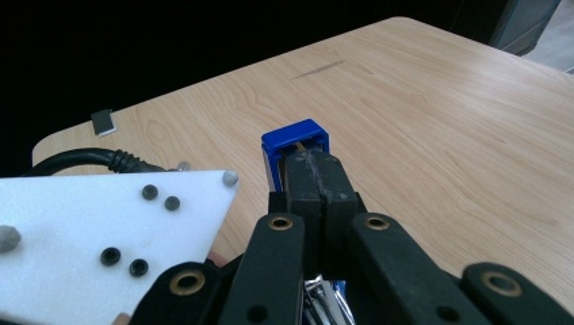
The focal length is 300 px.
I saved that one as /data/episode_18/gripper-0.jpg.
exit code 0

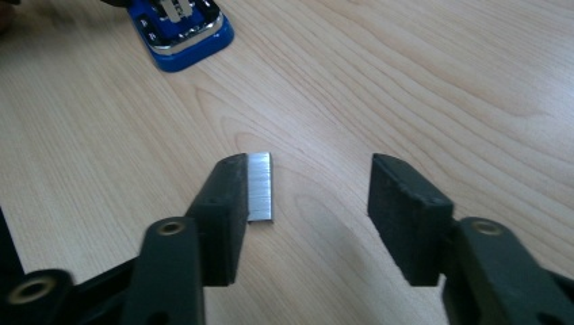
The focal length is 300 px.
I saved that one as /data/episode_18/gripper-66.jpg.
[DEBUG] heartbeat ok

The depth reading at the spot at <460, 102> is 16.4 centimetres.
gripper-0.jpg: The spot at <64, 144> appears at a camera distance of 32.3 centimetres.
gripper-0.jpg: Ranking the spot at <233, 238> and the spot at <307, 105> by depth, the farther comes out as the spot at <307, 105>.
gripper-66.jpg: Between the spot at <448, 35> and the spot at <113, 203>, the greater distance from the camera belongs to the spot at <448, 35>.
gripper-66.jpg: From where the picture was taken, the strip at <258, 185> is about 14.6 centimetres away.
